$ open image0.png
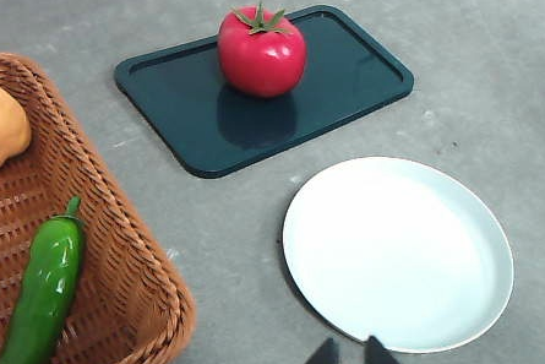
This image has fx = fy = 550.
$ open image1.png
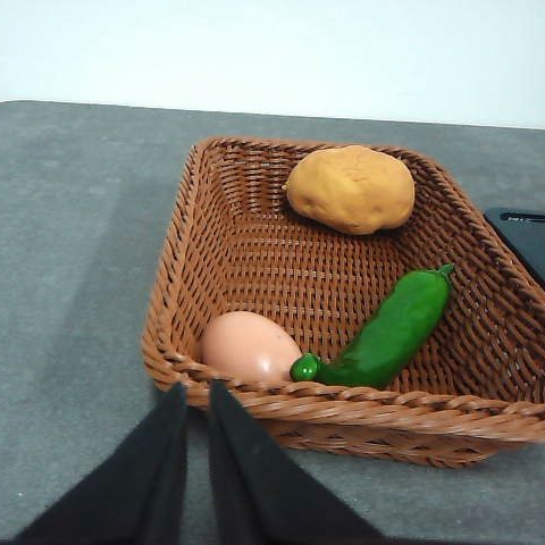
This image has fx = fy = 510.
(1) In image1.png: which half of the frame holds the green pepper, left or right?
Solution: right
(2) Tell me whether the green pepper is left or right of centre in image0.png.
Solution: left
